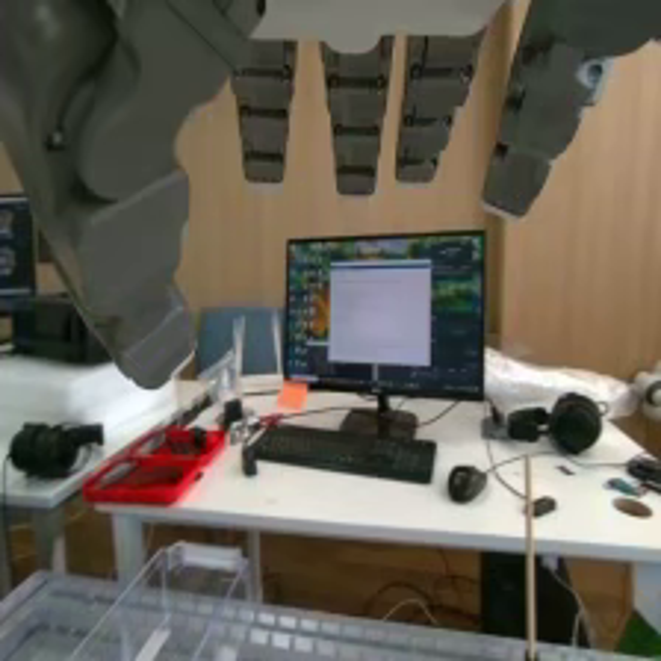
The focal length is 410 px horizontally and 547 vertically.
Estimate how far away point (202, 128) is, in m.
2.898
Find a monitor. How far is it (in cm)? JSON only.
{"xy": [376, 314], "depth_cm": 108.2}
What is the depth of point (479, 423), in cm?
111.5
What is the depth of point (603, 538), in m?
0.671
